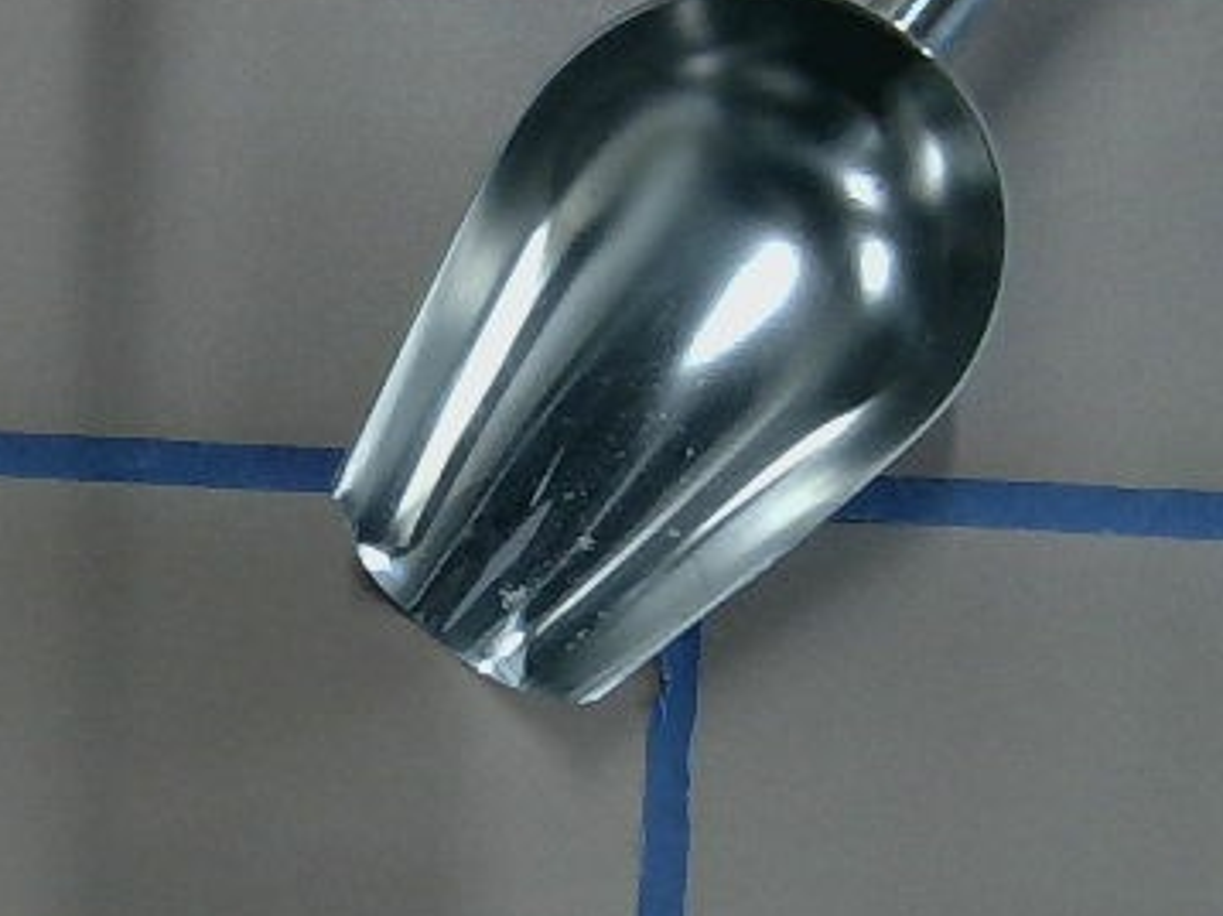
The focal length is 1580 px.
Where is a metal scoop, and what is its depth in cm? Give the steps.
Position in the image: (681, 381)
Edges: (564, 62), (998, 279)
Apparent span = sqrt((998 - 564)^2 + (279 - 62)^2) = 485 px
Real span ≈ 9.1 cm
Distance = focal length * real span / apparent span = 1580 * 9.1 / 485 = 29.6 cm
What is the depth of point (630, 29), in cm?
29.4
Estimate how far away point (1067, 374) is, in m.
0.329
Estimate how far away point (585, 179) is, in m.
0.311
